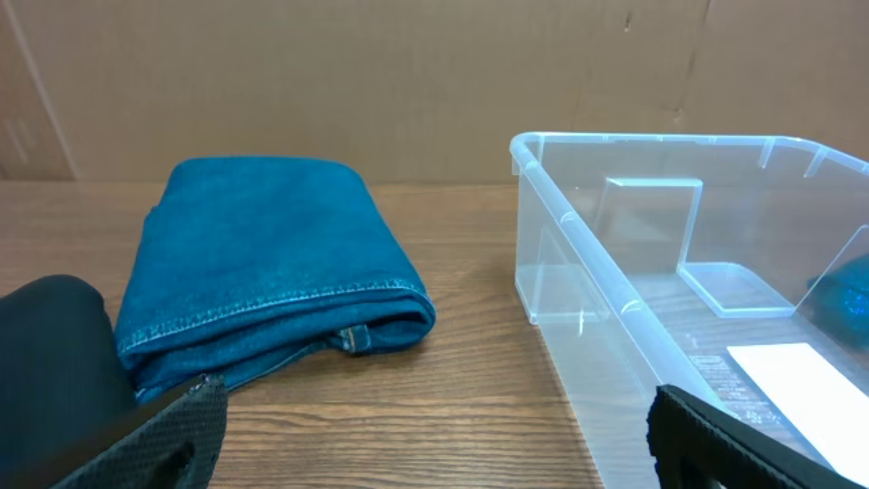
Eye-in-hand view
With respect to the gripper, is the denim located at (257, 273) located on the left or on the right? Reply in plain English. Horizontally, the denim located at (257, 273) is offset from the gripper to the left.
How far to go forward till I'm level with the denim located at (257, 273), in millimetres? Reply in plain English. Moving straight along its axis, the tool tip reaches the level of the denim located at (257, 273) after 199 mm.
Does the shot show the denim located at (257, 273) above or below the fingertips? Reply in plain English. The denim located at (257, 273) appears above the fingertips in the shot.
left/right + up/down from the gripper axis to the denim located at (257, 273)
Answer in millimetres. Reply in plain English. The sideways and vertical offset from the gripper's axis to the denim located at (257, 273) is 126 mm left and 82 mm down.
